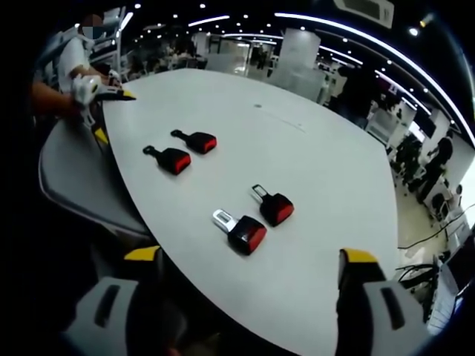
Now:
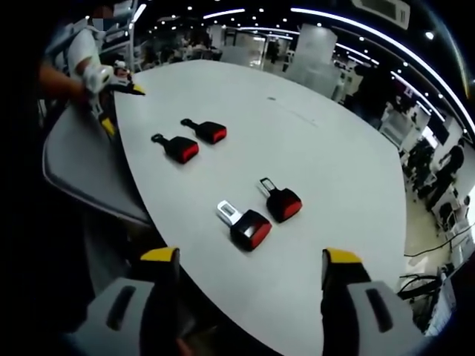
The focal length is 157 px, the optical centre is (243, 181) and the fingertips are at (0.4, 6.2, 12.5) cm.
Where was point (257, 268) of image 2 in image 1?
[255, 271]
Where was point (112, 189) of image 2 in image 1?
[108, 202]
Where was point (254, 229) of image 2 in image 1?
[250, 234]
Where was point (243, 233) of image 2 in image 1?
[241, 238]
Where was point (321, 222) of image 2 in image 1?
[314, 223]
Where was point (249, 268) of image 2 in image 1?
[247, 271]
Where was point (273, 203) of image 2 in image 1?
[266, 208]
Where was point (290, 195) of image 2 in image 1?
[282, 199]
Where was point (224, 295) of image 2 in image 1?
[227, 298]
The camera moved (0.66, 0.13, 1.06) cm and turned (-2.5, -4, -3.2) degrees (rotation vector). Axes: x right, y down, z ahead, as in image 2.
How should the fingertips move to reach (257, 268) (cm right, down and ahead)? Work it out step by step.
Same point in image 1: (255, 271)
Lens distortion: too large to triangulate
Depth: about 20.1 cm
Right of the camera: about 2.1 cm
Down from the camera: about 12.7 cm
From the fingertips = (right, down, depth) - fingertips = (2.1, 12.7, 20.1) - (0.4, 6.2, 12.5) = (1.7, 6.5, 7.6) cm
If I closed now, would that point be between the fingertips? no
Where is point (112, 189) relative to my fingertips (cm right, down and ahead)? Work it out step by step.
Same point in image 1: (108, 202)
Lens distortion: too large to triangulate
Depth: about 20.0 cm
Right of the camera: about -22.4 cm
Down from the camera: about 1.4 cm
From the fingertips = (right, down, depth) - fingertips = (-22.4, 1.4, 20.0) - (0.4, 6.2, 12.5) = (-22.8, -4.8, 7.5) cm
If I closed now, would that point be between the fingertips? no
